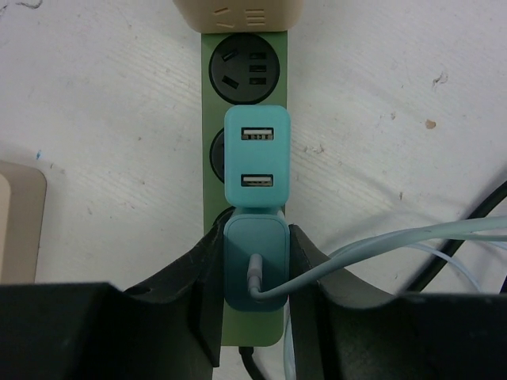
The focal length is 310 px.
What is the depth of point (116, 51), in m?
0.19
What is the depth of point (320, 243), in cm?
20.1
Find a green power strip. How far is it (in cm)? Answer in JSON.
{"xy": [243, 328], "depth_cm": 17.9}
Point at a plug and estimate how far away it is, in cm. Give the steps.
Position in the image: (257, 130)
Endpoints: (257, 105), (257, 207)
Size in pixels = 207 - 105 = 102 px
Physical size ≈ 3.9 cm
Depth = focal length · physical size / size in pixels = 310 · 3.9 / 102 = 11.9 cm
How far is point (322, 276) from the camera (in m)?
0.09
